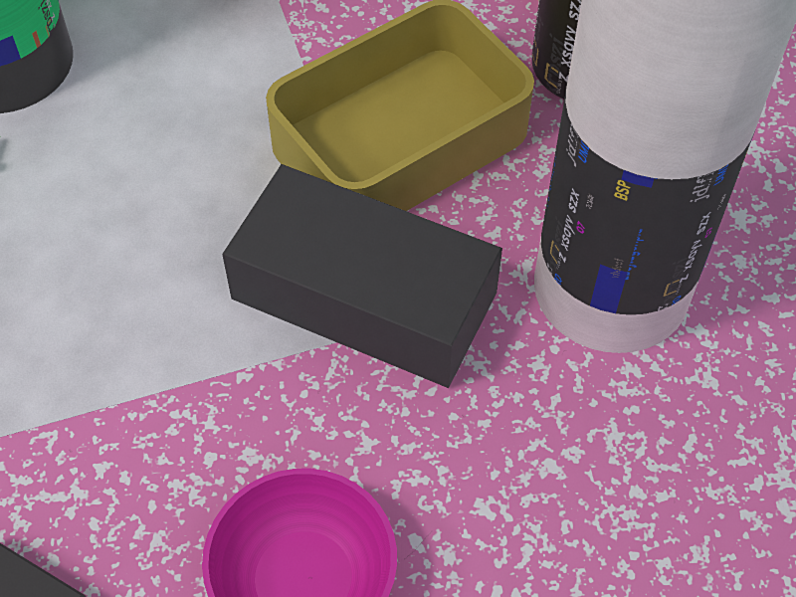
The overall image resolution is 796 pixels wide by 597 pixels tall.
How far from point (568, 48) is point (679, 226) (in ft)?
0.629

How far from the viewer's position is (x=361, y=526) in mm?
621

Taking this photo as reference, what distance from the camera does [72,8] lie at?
828 mm

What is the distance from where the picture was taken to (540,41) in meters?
0.765

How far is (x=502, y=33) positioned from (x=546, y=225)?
0.683 ft

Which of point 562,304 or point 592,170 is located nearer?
point 592,170

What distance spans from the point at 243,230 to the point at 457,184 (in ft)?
0.471

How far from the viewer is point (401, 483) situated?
65.0cm

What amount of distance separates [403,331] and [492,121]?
15.0 cm

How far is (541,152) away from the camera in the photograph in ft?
2.511

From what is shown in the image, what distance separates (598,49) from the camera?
523 mm

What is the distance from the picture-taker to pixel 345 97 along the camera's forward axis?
784 mm

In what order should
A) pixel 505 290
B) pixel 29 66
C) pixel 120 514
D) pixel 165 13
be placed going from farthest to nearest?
pixel 165 13, pixel 29 66, pixel 505 290, pixel 120 514

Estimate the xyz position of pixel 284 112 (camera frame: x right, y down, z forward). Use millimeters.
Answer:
(-68, -111, 757)

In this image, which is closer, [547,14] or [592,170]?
[592,170]

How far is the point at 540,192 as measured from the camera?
2.459ft

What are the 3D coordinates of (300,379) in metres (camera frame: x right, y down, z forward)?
(-0.052, 0.044, 0.682)
